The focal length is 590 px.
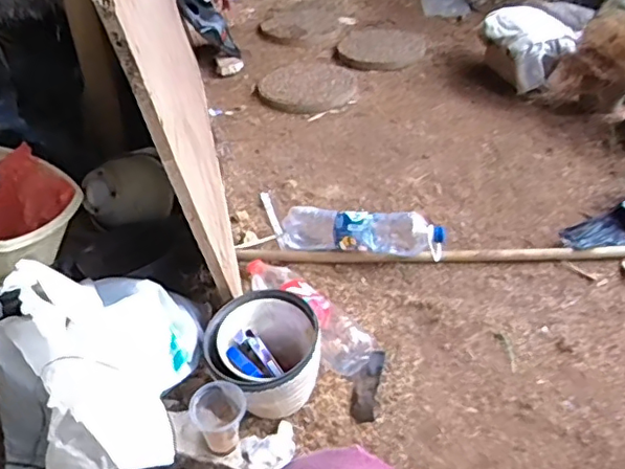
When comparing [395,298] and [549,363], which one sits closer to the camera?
[549,363]

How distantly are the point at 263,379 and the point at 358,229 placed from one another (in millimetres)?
437

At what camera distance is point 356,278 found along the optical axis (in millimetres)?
1209

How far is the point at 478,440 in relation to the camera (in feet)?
2.997

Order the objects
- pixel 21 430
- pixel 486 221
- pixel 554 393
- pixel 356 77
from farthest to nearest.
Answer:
pixel 356 77
pixel 486 221
pixel 554 393
pixel 21 430

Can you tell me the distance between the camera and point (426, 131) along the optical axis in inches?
62.67

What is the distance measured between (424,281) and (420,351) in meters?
0.169

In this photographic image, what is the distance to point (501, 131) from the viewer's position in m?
1.538

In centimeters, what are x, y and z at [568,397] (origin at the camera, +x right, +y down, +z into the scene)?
(41.2, 26.1, 94.8)

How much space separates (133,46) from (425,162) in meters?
0.898

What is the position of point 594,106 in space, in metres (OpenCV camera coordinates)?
(0.739, -0.336, 1.524)

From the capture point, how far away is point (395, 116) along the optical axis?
1686 mm

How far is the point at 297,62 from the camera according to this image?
2042 millimetres

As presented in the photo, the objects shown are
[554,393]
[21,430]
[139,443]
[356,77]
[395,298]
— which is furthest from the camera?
[356,77]

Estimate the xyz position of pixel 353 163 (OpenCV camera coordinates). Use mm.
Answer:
(105, -181, 1501)

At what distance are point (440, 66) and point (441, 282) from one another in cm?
104.0

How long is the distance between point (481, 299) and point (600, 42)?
0.832m

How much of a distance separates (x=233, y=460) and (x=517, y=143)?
42.25 inches

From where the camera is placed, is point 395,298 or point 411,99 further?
point 411,99

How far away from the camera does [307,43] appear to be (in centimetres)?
211.5

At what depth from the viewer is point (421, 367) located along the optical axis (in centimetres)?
102.8

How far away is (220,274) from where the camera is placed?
94.1 cm

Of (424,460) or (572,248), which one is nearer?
(424,460)
